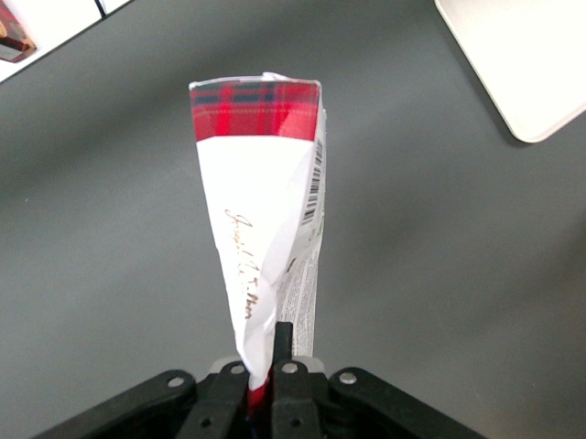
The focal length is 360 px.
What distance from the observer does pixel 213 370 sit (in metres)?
0.12

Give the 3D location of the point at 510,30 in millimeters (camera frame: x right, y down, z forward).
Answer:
(286, -258, 470)

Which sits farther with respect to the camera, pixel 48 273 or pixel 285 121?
pixel 48 273

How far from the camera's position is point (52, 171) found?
1.607ft

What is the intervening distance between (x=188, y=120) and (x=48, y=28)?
0.20 meters

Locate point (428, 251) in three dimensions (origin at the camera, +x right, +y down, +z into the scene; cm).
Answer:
(19.9, 4.0, 53.3)

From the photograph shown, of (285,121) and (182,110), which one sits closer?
(285,121)

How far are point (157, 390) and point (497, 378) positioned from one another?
643 millimetres

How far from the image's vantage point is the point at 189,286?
1.745 ft

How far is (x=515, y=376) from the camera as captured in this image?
584 mm

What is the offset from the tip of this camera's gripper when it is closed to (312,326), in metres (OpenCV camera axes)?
(0.022, 0.011, 0.054)

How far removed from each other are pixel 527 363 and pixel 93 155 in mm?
741

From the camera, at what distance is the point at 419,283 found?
544 millimetres

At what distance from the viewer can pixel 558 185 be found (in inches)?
20.43

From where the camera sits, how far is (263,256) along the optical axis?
10.6cm

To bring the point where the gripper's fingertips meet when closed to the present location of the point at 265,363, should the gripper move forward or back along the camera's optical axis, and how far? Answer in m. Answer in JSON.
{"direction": "back", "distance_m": 0.050}

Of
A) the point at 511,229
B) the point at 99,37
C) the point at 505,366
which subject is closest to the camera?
the point at 99,37

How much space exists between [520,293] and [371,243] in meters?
0.25

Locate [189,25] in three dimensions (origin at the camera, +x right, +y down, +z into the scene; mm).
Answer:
(-138, -259, 458)

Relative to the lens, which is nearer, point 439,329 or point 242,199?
point 242,199

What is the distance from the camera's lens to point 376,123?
492 millimetres

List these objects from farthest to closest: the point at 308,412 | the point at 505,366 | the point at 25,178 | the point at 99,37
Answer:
the point at 505,366 → the point at 25,178 → the point at 99,37 → the point at 308,412

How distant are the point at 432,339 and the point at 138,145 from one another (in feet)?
1.74

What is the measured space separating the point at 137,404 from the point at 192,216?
430 mm

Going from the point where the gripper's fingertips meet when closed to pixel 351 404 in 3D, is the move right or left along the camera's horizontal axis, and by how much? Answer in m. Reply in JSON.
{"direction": "right", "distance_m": 0.028}

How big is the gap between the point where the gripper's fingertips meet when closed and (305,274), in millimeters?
33

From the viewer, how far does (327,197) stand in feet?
1.67
